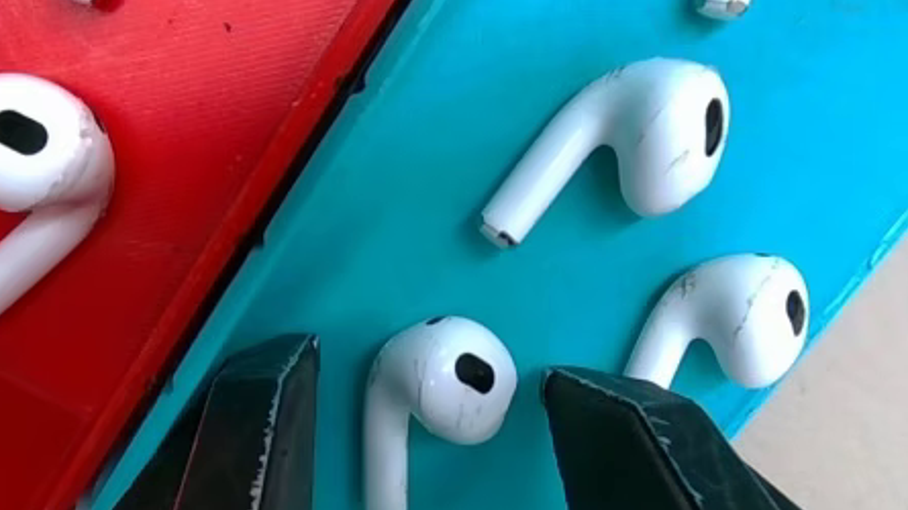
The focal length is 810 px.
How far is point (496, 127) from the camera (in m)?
0.097
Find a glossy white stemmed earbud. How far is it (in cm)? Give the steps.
Location: (25, 145)
Endpoints: (25, 75), (31, 285)
Size in pixels = √((31 - 25)² + (285 - 75)²) = 210 px
Real size ≈ 2.3 cm
Depth = focal length · real size / size in pixels = 810 · 2.3 / 210 = 8.9 cm
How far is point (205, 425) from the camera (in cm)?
7.9
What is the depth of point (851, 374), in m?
0.115
